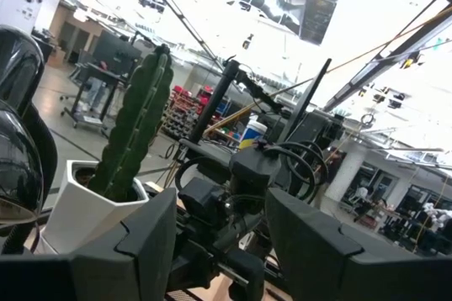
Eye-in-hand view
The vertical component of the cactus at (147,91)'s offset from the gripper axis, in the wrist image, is 0.006 meters up.
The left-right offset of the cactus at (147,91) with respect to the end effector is 0.082 meters left.
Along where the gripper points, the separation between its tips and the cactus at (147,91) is 0.294 meters.
